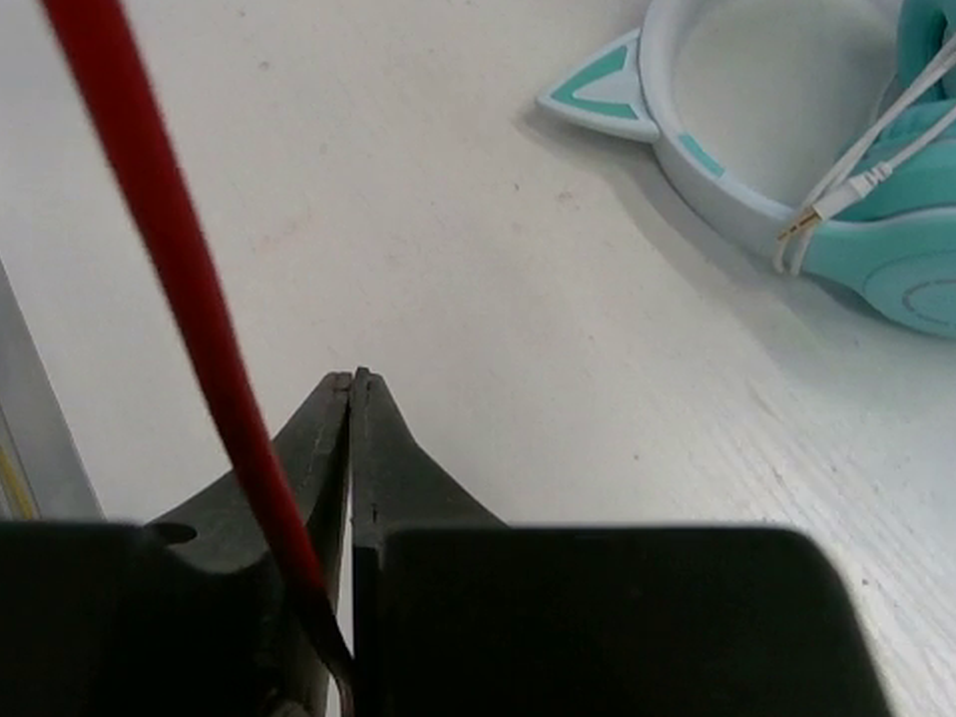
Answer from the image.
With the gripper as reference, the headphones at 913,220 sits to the right.
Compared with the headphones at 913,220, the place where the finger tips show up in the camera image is lower.
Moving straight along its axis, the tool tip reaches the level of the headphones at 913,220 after 8 cm.
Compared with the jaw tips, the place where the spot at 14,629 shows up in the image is lower.
